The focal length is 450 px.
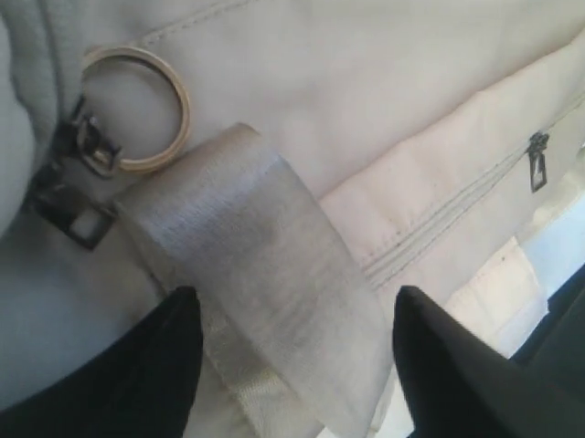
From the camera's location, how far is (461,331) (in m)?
0.092

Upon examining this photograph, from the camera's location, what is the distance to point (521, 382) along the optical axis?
7.4cm

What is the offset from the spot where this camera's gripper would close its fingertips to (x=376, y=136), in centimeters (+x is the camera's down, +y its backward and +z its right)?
(-5.6, -5.5, 3.1)

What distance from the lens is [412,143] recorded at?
0.593 feet

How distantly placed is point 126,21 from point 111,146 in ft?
0.114

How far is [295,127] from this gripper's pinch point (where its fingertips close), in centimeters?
6.7

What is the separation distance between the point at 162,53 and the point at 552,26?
19.6 centimetres

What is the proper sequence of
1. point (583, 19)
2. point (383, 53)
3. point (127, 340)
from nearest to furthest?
1. point (127, 340)
2. point (383, 53)
3. point (583, 19)

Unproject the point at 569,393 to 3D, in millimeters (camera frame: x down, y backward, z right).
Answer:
(185, -429, 263)

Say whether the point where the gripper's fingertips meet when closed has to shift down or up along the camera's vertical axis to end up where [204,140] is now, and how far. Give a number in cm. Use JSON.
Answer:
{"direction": "up", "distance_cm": 5.0}

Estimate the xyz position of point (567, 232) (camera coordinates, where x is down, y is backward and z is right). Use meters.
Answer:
(0.027, -0.361, 0.220)

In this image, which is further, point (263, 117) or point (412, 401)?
point (263, 117)

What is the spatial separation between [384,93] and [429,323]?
0.105m

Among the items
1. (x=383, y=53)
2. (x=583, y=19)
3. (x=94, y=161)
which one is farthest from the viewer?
(x=583, y=19)

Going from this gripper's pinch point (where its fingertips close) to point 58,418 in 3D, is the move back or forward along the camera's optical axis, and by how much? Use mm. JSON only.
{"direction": "back", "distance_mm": 56}

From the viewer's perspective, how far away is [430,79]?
0.611 feet

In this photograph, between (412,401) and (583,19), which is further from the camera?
(583,19)

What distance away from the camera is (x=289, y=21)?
150 mm

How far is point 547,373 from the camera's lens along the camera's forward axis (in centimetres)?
42.3

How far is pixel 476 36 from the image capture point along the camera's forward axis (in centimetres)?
19.7

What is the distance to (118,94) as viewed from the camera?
0.408 ft

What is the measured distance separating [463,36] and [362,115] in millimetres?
64

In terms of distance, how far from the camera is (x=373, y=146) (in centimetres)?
17.4

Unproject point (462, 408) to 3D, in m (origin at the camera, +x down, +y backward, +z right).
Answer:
(0.036, -0.077, 0.029)

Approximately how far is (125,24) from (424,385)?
0.118 m

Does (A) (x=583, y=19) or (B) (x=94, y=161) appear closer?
(B) (x=94, y=161)
